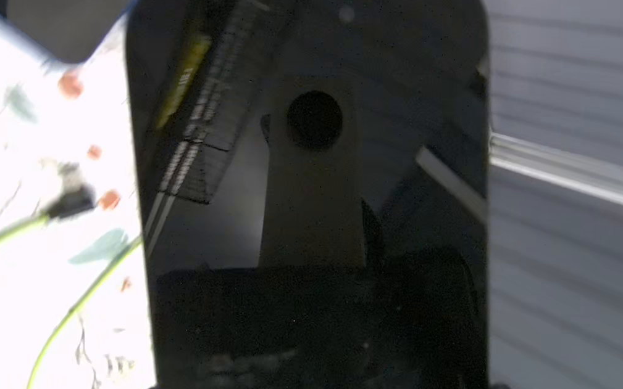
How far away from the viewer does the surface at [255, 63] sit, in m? 0.071 m
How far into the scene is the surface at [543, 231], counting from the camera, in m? 0.694 m
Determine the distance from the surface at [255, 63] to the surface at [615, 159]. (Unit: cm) 73.7 cm
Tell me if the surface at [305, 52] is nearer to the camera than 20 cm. Yes
